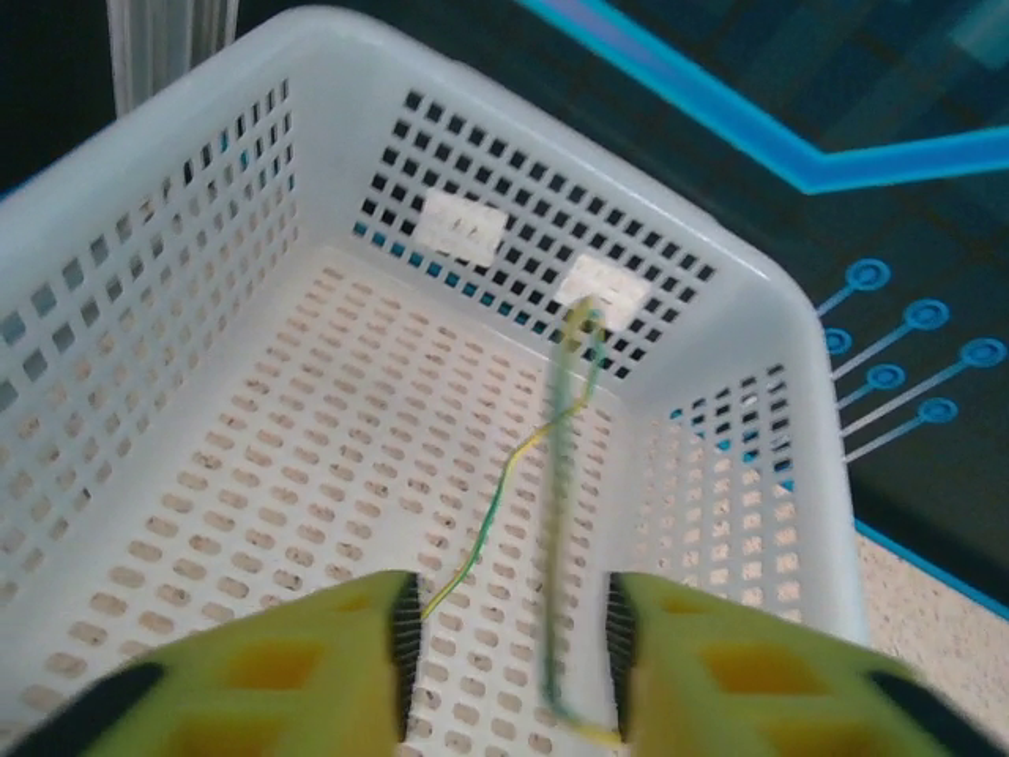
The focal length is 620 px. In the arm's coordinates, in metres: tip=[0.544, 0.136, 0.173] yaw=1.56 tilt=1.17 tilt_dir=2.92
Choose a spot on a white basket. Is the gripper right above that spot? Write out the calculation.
White basket: pixel (260, 406)
Spot straight below the gripper: (313, 728)
Error right in the image ≈ -0.044 m
Error up in the image ≈ 0.114 m
Image right, in the arm's axes = (cos(yaw), sin(yaw)) = (cos(1.56), sin(1.56)) = (0.011, 1.000)
Image up, in the arm's axes = (-sin(yaw), cos(yaw)) = (-1.000, 0.011)
Move = error right * image right + error up * image up = -0.044 * (0.011, 1.000) + 0.114 * (-1.000, 0.011) = (-0.114, -0.043) m
Goal = tip + move = (0.544, 0.136) + (-0.114, -0.043) = (0.430, 0.093) m
Distance to move = sqrt((-0.114)^2 + (-0.043)^2) = 0.122 m
Lined up (within 0.02 m)? 0.122 >= 0.02, so no
